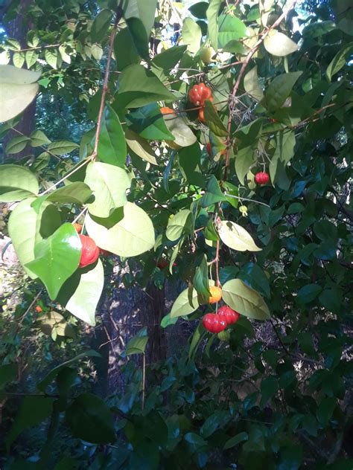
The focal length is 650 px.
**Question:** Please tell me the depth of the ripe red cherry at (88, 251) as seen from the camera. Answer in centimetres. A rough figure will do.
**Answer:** 45 cm

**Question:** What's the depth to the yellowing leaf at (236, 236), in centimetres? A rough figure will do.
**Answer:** 65 cm

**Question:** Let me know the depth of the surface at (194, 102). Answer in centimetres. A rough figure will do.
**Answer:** 70 cm

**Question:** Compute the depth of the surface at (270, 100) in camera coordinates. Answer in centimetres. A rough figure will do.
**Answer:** 61 cm

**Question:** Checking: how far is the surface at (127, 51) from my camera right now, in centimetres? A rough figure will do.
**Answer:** 52 cm

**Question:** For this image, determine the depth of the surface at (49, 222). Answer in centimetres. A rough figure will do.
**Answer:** 44 cm

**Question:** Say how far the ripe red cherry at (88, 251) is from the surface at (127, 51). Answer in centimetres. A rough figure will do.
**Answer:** 17 cm

